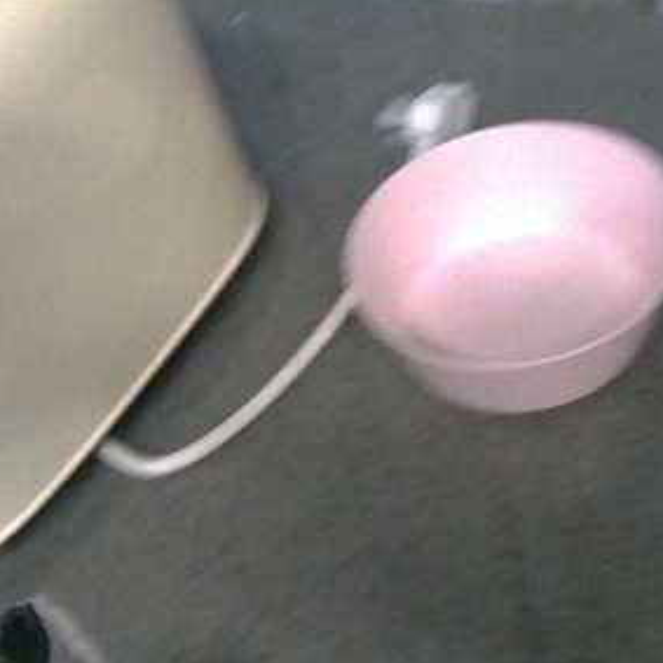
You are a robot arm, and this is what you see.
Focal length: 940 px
Operator: How wide is the pale pink round bowl, for grasping purposes?
Robot: It's about 117 millimeters across.
Operator: For this image, determine the depth of the pale pink round bowl.
Robot: The pale pink round bowl sits about 371 millimeters away.
